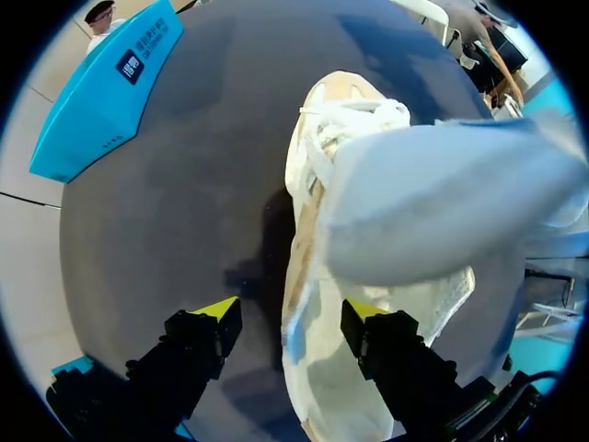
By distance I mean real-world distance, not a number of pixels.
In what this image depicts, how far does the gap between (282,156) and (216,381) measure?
259 millimetres

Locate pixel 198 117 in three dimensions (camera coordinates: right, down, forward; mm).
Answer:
(-114, -131, 189)

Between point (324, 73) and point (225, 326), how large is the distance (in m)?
0.276

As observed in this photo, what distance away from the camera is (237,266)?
17.0 centimetres

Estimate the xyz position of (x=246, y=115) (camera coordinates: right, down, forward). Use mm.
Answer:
(-51, -121, 186)

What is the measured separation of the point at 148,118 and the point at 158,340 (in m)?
0.304

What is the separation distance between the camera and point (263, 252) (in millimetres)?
171

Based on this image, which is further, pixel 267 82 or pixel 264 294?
pixel 267 82

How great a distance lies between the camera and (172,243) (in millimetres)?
175

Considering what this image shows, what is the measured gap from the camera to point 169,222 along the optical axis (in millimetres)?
177

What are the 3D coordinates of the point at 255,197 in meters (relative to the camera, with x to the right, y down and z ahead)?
(-0.035, -0.026, 0.176)

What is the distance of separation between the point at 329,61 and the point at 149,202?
11.55 inches

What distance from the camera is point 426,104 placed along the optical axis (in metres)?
0.180

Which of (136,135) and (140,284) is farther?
(136,135)

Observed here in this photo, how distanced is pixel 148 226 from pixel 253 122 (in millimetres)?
165

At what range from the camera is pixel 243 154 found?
0.594ft

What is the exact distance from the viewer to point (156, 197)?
0.181 m

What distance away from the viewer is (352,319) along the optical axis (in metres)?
0.088

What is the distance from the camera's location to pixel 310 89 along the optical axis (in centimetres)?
18.7

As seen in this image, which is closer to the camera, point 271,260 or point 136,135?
point 271,260

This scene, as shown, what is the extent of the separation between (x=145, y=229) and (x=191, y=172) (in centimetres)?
8.7
